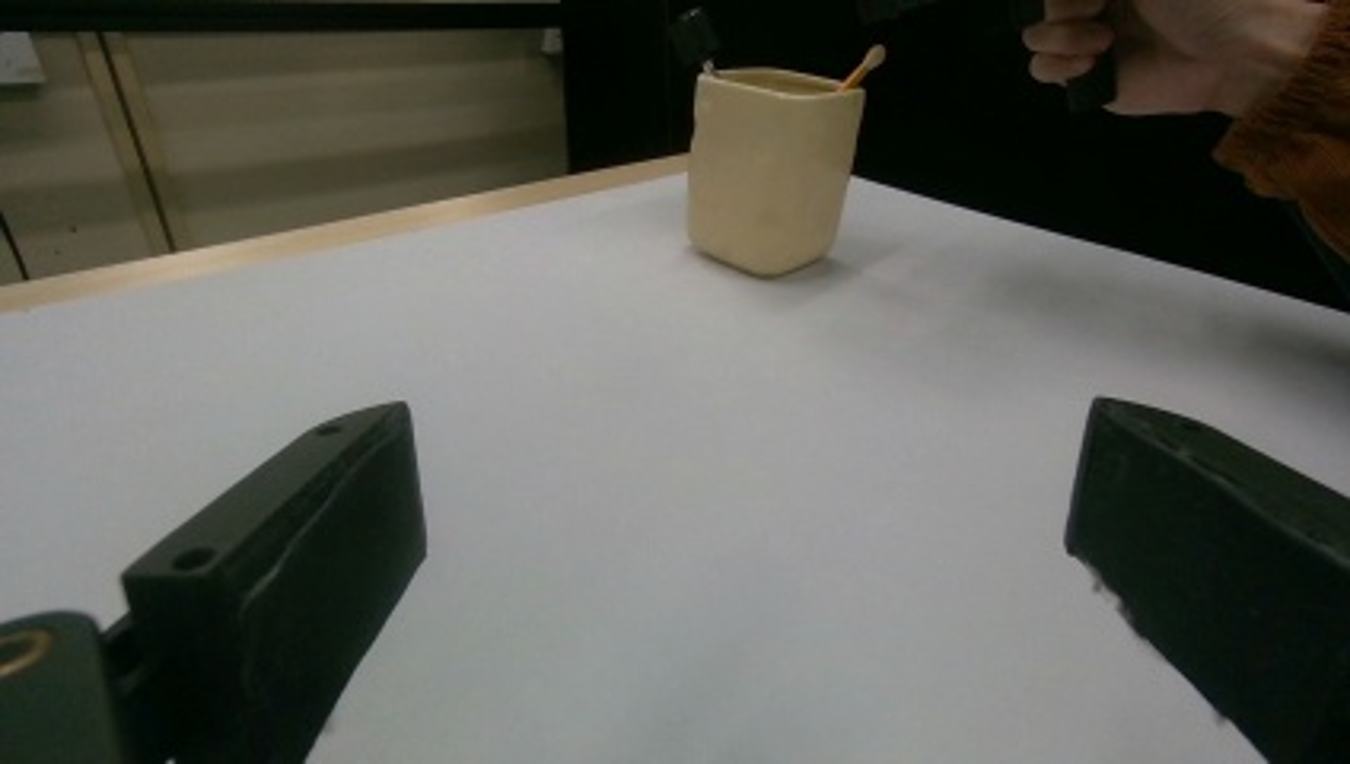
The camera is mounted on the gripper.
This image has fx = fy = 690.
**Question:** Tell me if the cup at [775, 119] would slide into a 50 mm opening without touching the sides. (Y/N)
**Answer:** N.

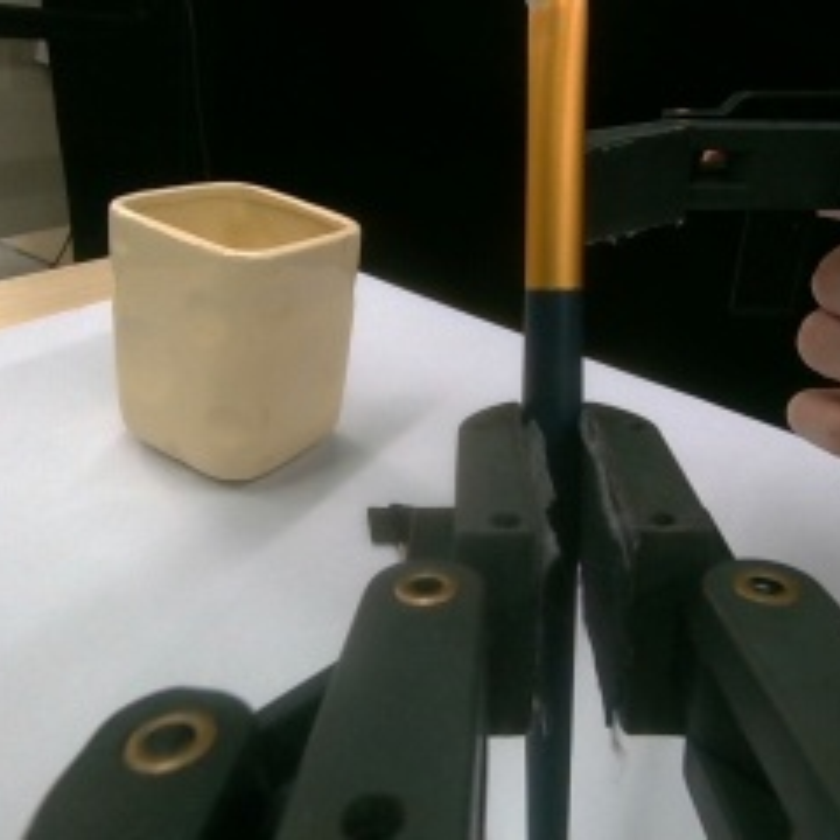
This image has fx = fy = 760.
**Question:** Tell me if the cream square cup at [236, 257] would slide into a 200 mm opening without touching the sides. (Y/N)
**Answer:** Y.

